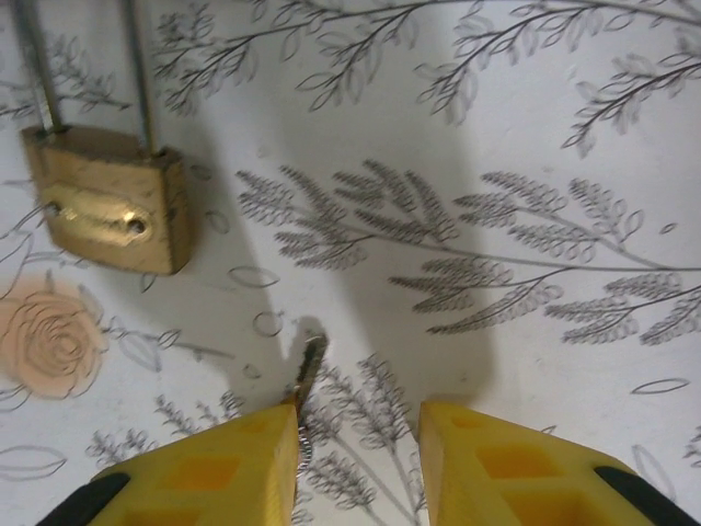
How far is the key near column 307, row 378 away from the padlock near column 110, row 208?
0.054 m.
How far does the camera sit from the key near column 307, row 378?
0.097 m.
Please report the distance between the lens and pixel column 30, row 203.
0.103 m.
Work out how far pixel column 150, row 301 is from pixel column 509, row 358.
0.083 m.
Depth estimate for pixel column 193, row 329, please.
0.100 m.
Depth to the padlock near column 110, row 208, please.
0.082 m.
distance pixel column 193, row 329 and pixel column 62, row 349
0.034 m.
